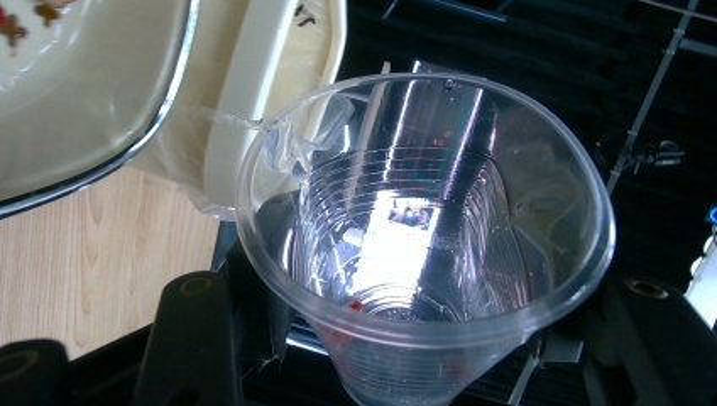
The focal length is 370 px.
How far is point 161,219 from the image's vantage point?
0.383m

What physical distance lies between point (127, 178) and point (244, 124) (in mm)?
228

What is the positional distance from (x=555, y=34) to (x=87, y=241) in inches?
82.53

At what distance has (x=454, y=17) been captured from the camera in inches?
71.71

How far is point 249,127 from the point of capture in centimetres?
14.3

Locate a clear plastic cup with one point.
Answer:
(423, 246)

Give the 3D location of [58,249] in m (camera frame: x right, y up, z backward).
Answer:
(-0.213, -0.033, -0.259)

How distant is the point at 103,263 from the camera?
313 millimetres

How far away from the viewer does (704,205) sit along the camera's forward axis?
1.923m

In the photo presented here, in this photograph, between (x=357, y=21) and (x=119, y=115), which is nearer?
(x=119, y=115)

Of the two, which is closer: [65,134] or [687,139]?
[65,134]

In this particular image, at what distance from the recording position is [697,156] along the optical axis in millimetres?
1863

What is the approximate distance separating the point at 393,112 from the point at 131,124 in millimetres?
89

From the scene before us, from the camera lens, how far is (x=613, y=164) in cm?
196.3

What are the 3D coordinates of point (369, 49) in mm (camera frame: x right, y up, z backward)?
(62, 808, -1944)

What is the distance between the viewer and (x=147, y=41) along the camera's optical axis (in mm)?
112

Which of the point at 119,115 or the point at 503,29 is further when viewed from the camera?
the point at 503,29

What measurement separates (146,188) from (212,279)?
0.319 m
